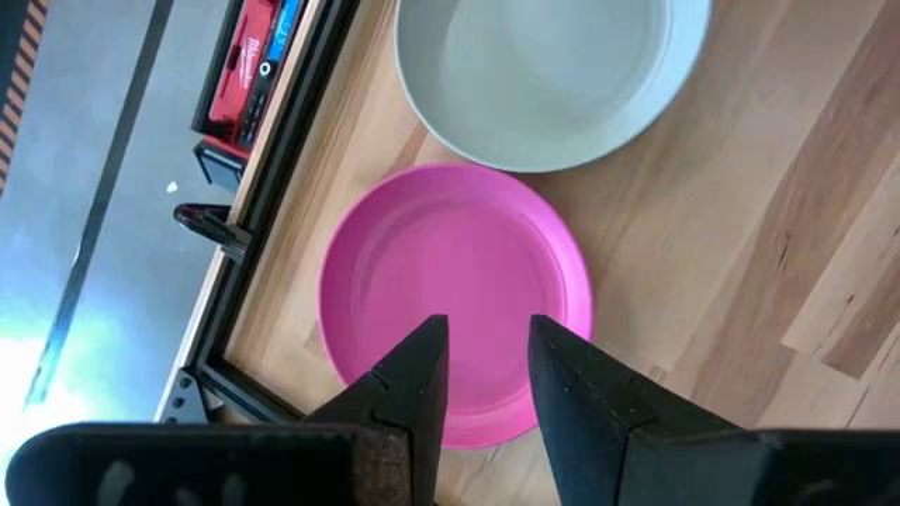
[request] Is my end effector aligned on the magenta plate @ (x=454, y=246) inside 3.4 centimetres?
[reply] no
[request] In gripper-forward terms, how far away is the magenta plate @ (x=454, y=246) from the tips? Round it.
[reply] Only counting the approach direction, the magenta plate @ (x=454, y=246) is forward of the fingertip plane by 22 centimetres.
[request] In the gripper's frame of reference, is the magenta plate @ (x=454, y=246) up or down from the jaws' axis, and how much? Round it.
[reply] The gripper's vertical error to the magenta plate @ (x=454, y=246), expressed in its own frame, is 5 centimetres down.
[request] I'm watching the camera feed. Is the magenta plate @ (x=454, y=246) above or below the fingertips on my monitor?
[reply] The magenta plate @ (x=454, y=246) appears above the fingertips in the camera image.
